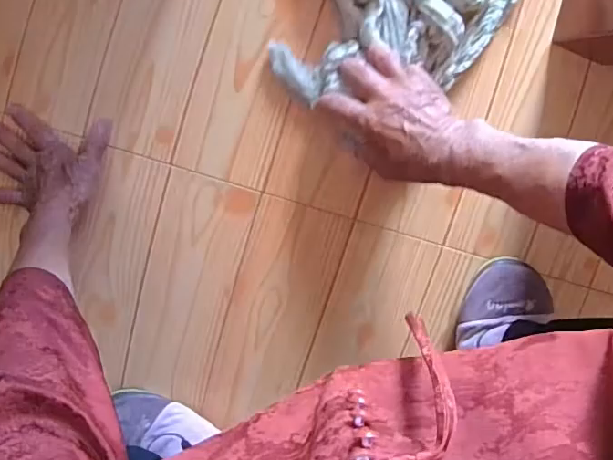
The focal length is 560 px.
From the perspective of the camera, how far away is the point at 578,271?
0.616m

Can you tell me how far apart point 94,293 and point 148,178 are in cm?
14.9

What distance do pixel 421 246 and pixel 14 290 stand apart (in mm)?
404

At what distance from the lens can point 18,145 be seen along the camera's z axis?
541mm

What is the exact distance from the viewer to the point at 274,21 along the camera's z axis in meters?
0.532

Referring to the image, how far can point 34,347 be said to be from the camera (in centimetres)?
34.1

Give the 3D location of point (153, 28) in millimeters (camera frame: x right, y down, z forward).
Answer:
(-159, -203, 530)

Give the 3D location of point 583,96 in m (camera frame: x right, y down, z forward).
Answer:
(0.312, -0.149, 0.565)

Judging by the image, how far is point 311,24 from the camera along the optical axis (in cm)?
53.5

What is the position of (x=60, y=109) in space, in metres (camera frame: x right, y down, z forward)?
(-0.262, -0.124, 0.544)

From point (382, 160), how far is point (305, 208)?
0.433ft

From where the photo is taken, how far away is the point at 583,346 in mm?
280

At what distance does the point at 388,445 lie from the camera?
0.822 ft

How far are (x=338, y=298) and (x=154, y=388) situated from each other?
241 millimetres

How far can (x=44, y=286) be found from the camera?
390mm

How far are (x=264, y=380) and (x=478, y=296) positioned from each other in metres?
0.256

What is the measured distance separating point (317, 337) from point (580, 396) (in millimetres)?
380

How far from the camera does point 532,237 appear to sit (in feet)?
1.970
